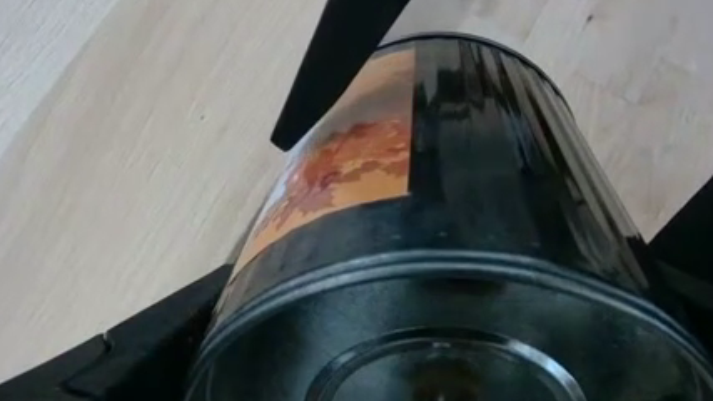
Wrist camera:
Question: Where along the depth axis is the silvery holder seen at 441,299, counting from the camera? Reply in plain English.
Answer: The silvery holder seen at 441,299 appears at a camera distance of 0.078 meters.

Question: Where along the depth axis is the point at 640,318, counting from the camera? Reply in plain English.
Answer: The point at 640,318 appears at a camera distance of 0.071 meters.

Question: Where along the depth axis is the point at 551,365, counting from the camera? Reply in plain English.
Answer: The point at 551,365 appears at a camera distance of 0.083 meters.

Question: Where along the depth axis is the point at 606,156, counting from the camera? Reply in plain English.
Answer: The point at 606,156 appears at a camera distance of 0.378 meters.

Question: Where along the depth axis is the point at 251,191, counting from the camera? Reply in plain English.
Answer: The point at 251,191 appears at a camera distance of 0.229 meters.

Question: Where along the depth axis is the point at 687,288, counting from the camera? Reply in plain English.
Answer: The point at 687,288 appears at a camera distance of 0.088 meters.

